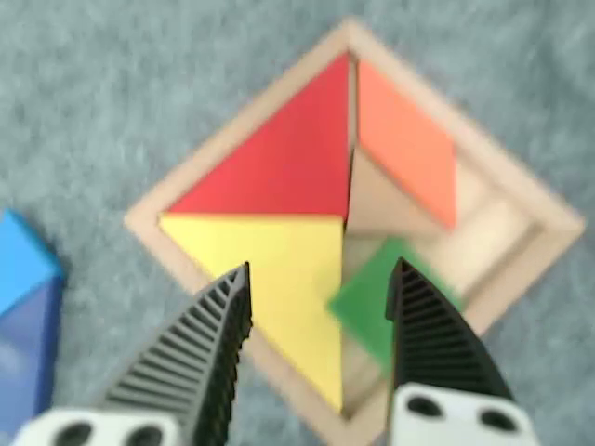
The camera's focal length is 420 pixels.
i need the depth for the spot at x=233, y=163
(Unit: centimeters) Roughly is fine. 16
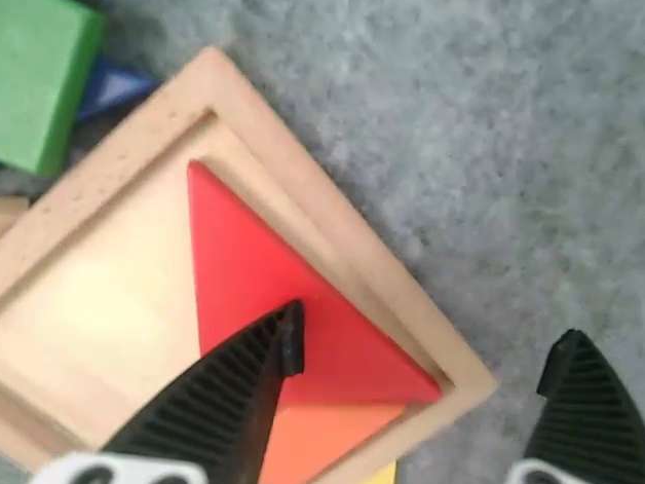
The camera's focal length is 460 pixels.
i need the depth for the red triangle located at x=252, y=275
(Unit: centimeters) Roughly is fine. 12
